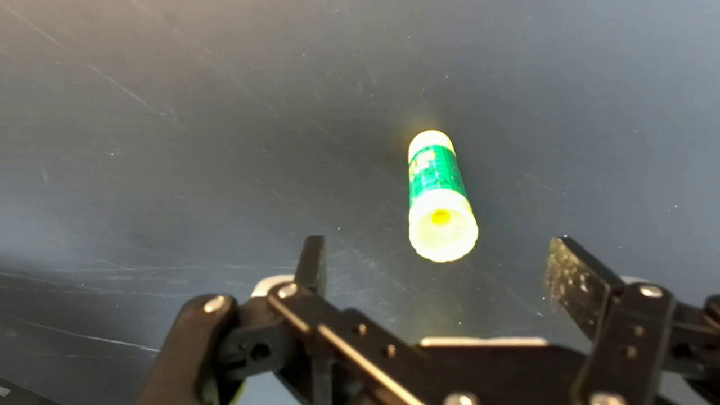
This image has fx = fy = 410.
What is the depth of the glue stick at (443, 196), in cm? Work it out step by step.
Physical size ≈ 2.9 cm
Edges: (409, 196), (467, 196)
Size in pixels = 467 − 409 = 58 px
Distance = focal length × physical size / size in pixels = 410 × 2.9 / 58 = 20.5 cm
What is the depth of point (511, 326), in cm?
35.5
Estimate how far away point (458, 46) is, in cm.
25.7
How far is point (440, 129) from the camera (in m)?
0.28
